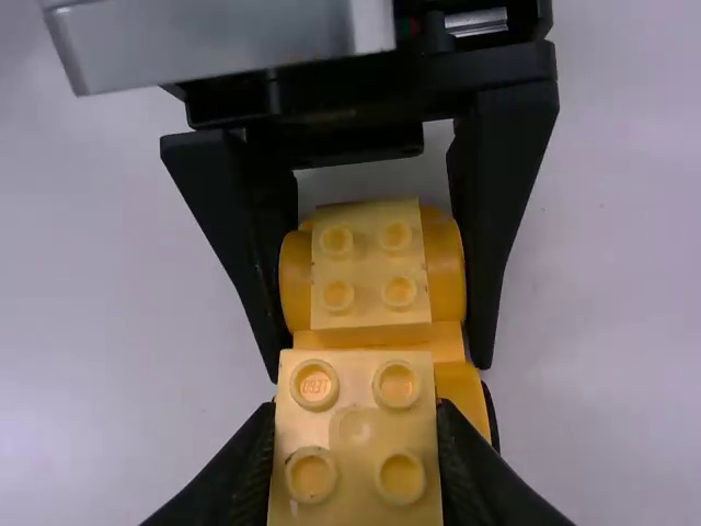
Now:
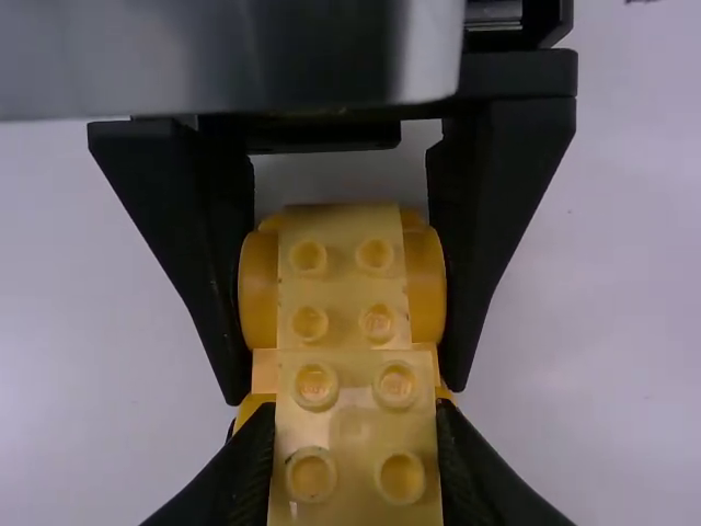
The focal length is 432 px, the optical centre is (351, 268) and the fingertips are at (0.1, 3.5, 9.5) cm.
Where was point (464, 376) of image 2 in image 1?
[489, 353]
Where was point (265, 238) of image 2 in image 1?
[303, 234]
